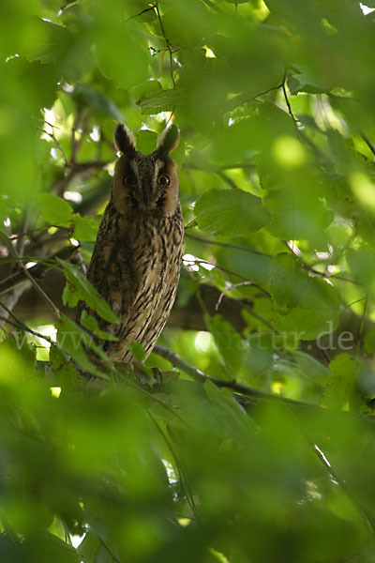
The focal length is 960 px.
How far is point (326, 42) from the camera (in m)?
0.698
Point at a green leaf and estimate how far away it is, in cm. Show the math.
Location: (302, 299)
Endpoints: (273, 259), (324, 332)
Span in pixels = √((324 − 273)² + (332 − 259)²) = 89 px
Real span ≈ 10.7 cm
Distance = focal length × real span ÷ span in pixels = 960 × 10.7 ÷ 89 = 115.4 cm
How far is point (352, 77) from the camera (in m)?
0.694
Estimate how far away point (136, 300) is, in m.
1.481
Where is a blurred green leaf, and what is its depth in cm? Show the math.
Location: (228, 209)
Endpoints: (194, 210), (268, 215)
Span in pixels = √((268 − 194)² + (215 − 210)²) = 74 px
Real span ≈ 8.4 cm
Distance = focal length × real span ÷ span in pixels = 960 × 8.4 ÷ 74 = 109.0 cm
